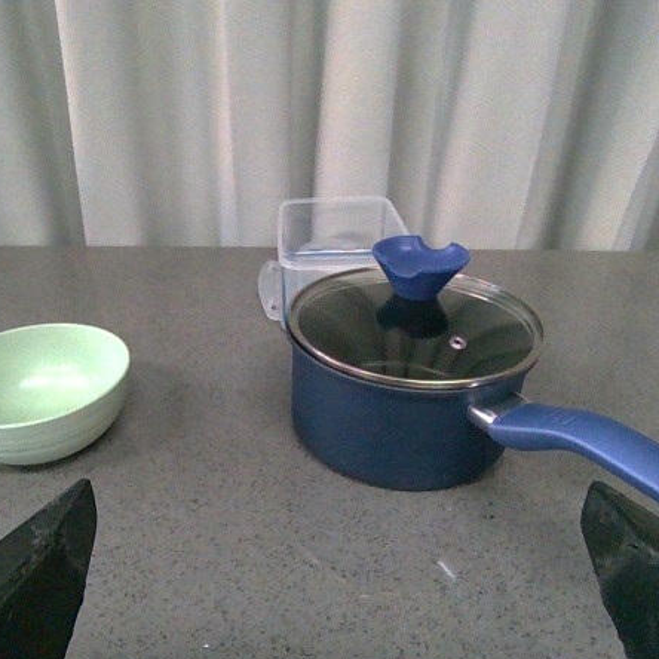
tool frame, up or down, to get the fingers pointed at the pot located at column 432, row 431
Move the gripper down.
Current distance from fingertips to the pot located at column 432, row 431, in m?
Looks like 0.258 metres.
